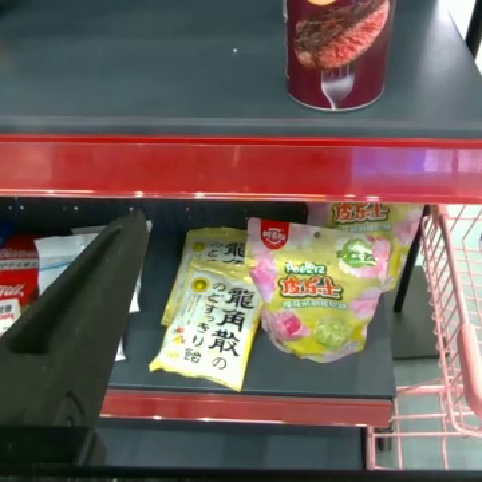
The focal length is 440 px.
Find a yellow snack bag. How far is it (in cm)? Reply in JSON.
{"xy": [214, 322], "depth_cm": 63.2}
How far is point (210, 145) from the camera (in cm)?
27.2
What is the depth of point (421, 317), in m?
1.16
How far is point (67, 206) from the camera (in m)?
0.76
